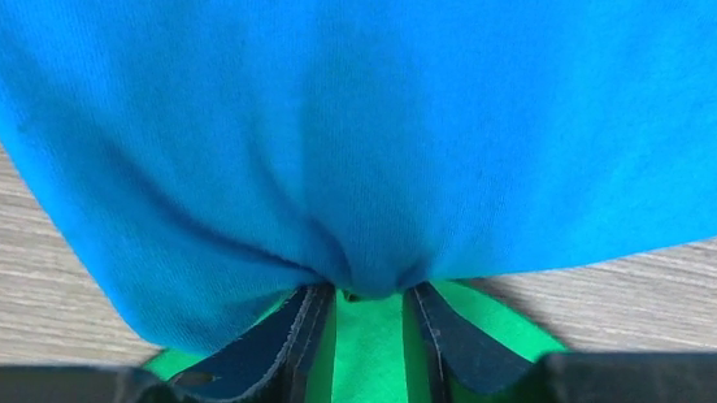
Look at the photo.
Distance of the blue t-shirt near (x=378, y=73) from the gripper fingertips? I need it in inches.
2.4 in
